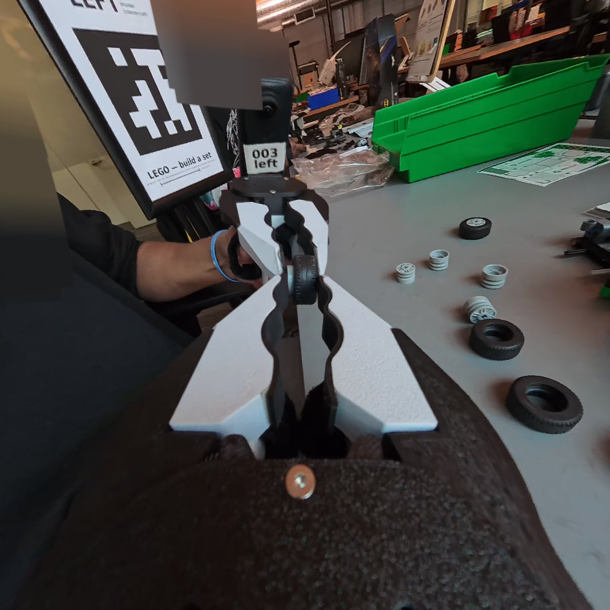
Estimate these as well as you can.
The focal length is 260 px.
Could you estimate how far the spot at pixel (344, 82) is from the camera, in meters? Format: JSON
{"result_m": 2.24}
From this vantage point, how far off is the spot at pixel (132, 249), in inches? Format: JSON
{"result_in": 15}
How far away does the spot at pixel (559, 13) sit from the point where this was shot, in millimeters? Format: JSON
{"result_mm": 3259}
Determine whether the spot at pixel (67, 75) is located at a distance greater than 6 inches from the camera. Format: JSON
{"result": true}
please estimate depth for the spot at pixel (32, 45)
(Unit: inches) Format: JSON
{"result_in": 83}
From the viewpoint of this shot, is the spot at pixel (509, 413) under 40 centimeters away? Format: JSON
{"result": true}
